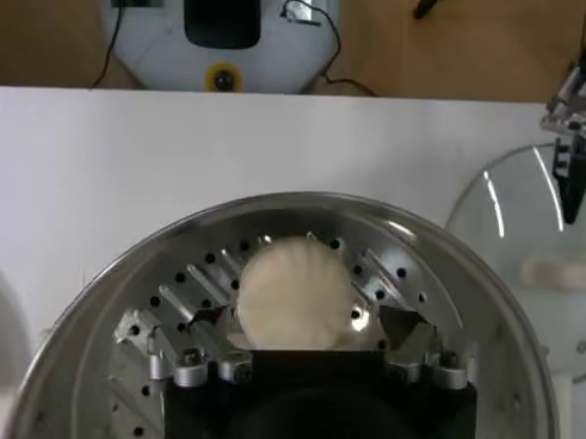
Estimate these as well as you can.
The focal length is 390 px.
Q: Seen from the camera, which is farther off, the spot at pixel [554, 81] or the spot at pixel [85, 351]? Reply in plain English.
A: For the spot at pixel [554, 81] versus the spot at pixel [85, 351], the deeper object is the spot at pixel [554, 81].
